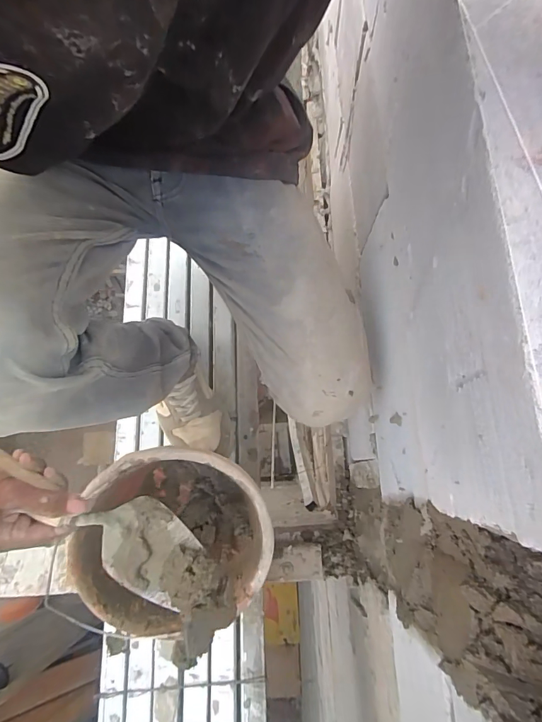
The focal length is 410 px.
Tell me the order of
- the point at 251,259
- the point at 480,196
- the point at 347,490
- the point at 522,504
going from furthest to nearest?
the point at 347,490, the point at 251,259, the point at 480,196, the point at 522,504

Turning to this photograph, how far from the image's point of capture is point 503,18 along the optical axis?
265 millimetres

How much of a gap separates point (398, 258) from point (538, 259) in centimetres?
21.5

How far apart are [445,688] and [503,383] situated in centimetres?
28.5

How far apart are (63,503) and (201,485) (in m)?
0.275

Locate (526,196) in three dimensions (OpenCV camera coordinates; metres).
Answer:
(0.145, -0.093, 0.230)

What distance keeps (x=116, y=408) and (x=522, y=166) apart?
39.9 centimetres

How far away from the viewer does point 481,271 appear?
25.2cm

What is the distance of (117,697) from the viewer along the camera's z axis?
1.986ft

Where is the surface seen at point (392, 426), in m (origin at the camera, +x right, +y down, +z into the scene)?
(0.146, 0.078, 0.485)

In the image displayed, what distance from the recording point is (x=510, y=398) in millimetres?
227

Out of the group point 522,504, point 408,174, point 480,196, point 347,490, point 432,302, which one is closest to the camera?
point 522,504

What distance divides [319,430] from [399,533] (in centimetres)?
80.5

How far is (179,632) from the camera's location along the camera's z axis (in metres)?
0.501

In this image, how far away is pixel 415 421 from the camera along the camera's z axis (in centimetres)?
40.1

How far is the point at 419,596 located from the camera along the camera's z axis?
409mm

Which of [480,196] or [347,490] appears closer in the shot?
[480,196]

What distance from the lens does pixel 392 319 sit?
46.6 cm

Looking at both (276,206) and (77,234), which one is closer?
(77,234)

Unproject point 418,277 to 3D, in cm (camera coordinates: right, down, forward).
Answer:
(13.5, -7.6, 37.1)

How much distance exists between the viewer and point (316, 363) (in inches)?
18.00

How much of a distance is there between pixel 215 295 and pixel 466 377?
565 mm
